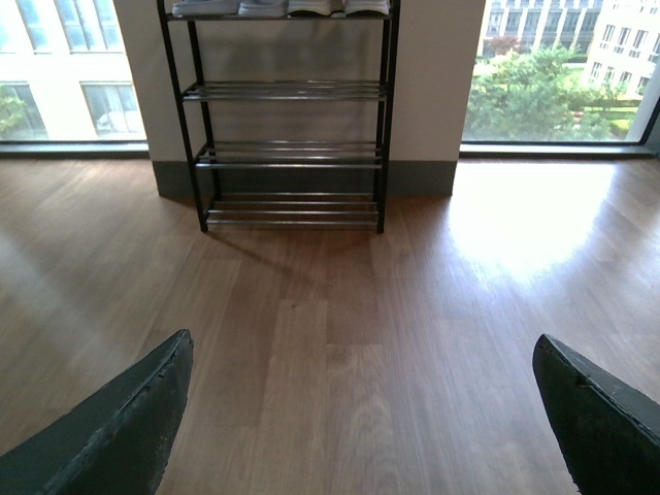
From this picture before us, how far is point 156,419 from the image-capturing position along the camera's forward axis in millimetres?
81

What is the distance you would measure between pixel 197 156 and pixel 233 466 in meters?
0.813

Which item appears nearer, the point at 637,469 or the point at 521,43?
the point at 637,469

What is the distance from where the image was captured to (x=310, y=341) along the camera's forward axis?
0.803m

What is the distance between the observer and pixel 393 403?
0.685 metres

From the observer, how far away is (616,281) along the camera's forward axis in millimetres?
964

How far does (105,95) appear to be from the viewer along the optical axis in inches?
56.11

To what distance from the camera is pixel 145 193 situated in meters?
1.342

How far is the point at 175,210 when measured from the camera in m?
1.240

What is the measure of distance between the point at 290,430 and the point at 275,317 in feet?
0.870

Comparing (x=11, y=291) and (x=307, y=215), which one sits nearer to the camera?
(x=11, y=291)

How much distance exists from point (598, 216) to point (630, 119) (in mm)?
570

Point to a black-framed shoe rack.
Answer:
(290, 155)

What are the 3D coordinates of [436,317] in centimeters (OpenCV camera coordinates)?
(22.4, 13.6, 86.3)

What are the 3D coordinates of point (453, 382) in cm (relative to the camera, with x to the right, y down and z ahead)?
(21.7, 22.9, 72.1)

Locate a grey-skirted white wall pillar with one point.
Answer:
[433,72]

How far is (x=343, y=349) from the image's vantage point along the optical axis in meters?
0.788

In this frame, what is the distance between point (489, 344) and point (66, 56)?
5.108 feet

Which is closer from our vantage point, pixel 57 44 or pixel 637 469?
pixel 637 469
